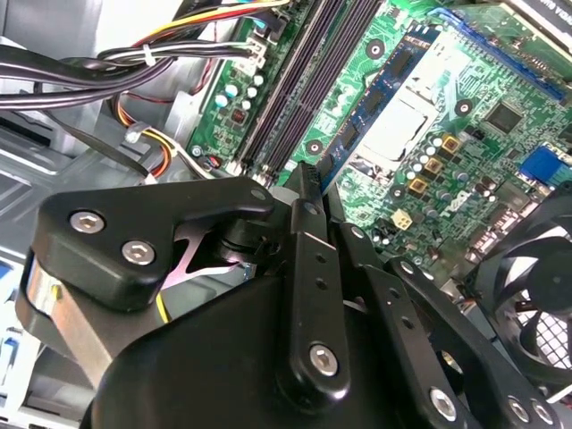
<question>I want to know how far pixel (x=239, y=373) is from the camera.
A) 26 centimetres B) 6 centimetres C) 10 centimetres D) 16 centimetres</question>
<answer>B) 6 centimetres</answer>
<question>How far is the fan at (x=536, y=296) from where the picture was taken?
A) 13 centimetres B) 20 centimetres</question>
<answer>B) 20 centimetres</answer>
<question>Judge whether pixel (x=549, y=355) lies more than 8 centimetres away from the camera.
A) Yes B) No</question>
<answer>A) Yes</answer>
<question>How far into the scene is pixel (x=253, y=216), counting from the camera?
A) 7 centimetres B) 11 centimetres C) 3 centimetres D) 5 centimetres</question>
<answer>B) 11 centimetres</answer>
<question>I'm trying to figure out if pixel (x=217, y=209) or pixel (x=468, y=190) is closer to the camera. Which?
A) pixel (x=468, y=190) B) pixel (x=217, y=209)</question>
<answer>B) pixel (x=217, y=209)</answer>
